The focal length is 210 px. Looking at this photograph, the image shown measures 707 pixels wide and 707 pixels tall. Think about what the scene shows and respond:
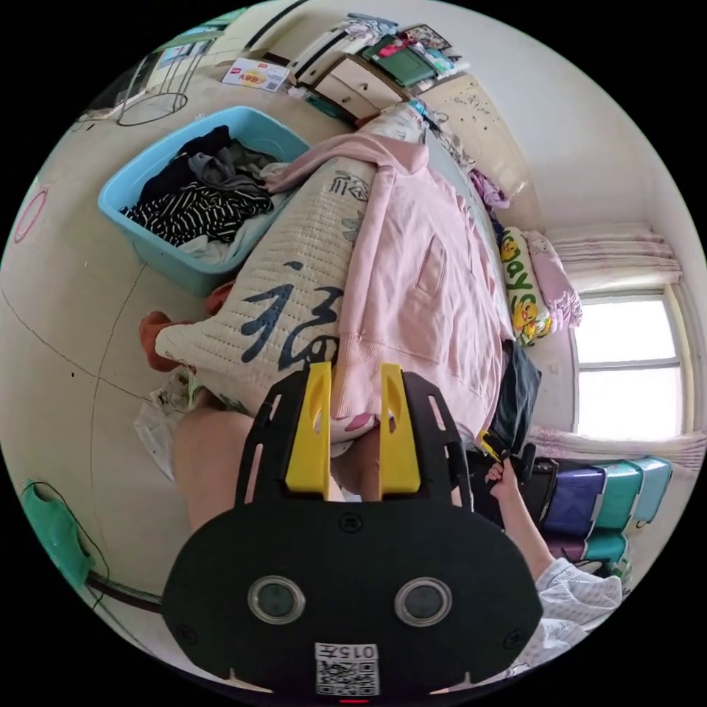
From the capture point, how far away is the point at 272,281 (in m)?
0.191

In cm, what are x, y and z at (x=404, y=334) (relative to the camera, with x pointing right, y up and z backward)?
(6.3, 3.1, -25.5)

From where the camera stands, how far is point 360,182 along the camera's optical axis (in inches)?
10.63

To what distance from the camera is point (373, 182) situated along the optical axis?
11.50 inches

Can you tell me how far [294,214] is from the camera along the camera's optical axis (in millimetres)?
228

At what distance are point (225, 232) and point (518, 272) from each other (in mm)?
1910

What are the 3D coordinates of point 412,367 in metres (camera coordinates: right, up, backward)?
(0.072, -0.011, -0.255)

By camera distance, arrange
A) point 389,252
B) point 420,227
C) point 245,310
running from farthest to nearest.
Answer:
point 420,227 > point 389,252 > point 245,310

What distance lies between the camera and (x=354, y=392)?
0.677ft

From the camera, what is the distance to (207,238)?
37.6 cm

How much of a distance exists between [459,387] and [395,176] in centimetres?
44.9

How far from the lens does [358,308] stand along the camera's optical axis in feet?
0.665

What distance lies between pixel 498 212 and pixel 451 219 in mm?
1992

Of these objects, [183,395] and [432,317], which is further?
[183,395]

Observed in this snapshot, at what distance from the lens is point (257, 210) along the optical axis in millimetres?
426

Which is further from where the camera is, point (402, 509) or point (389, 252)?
point (389, 252)

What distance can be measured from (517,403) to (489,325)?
34.5cm

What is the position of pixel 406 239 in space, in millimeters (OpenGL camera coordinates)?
(80, 185, -282)

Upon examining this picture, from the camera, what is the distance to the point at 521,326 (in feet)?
4.381

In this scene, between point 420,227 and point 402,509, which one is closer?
point 402,509

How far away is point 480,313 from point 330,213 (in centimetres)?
50.2

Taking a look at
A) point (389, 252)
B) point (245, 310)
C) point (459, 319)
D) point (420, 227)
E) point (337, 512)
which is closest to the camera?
point (337, 512)

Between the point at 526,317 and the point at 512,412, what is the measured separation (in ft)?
3.489
